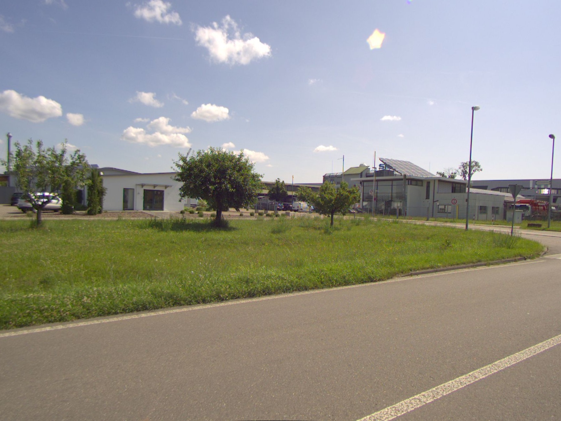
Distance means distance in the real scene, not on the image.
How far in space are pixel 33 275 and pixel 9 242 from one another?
149 inches

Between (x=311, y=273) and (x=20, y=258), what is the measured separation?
6776 mm

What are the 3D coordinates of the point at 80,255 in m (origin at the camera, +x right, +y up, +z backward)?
(-5.05, -1.10, -8.63)

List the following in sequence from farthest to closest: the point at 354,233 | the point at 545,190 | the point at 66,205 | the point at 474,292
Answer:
the point at 545,190, the point at 66,205, the point at 354,233, the point at 474,292

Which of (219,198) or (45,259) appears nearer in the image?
(45,259)

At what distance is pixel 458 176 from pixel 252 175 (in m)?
56.0

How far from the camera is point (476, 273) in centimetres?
868

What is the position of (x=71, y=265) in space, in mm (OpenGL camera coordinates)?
(-4844, -1226, -7920)

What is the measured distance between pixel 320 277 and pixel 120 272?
4.65m

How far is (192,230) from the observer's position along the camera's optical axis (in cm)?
1551

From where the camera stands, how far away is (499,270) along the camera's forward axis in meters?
9.23

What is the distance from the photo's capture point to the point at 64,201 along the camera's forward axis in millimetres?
28727

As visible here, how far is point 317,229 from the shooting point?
748 inches

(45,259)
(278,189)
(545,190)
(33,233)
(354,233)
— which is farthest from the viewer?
(278,189)

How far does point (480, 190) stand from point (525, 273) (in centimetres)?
5479

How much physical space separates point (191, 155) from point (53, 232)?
7.06 meters

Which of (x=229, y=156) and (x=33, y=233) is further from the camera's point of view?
(x=229, y=156)

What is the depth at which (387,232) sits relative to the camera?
67.8 ft

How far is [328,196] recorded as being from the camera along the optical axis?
2130 centimetres

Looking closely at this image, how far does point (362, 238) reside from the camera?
58.8 ft

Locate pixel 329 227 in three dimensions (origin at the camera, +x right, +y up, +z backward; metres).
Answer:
(2.63, -0.89, -18.80)

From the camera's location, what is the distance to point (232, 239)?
573 inches

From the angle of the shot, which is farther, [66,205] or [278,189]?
[278,189]
